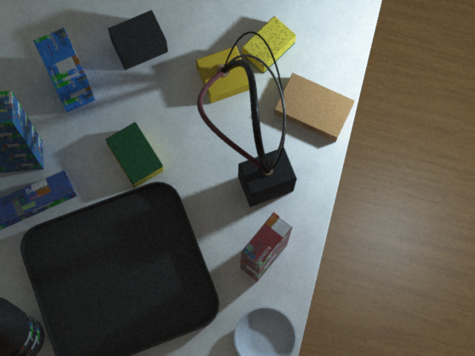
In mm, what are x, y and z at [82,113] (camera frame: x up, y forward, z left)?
(125, 1995, 301)

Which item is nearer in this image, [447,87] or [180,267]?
[180,267]

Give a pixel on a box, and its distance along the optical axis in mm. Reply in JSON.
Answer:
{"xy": [265, 246], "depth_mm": 1755}

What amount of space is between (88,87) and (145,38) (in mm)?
148

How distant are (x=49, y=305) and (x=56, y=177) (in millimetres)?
238

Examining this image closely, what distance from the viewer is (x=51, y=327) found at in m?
1.886

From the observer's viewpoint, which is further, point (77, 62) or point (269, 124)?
point (269, 124)

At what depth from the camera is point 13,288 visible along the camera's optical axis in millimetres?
1907

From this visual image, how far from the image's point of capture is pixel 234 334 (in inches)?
73.36

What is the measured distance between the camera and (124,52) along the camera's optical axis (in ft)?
6.432

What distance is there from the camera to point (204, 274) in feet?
6.280

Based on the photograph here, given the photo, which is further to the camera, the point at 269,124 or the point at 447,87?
the point at 447,87

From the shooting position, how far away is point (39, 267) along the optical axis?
6.281 ft

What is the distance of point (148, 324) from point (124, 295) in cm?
7.0

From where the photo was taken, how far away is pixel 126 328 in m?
1.887

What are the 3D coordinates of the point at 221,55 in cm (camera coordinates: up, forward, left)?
(23.6, 198.4, 3.1)

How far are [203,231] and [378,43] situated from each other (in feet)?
3.276

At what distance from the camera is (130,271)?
75.37 inches
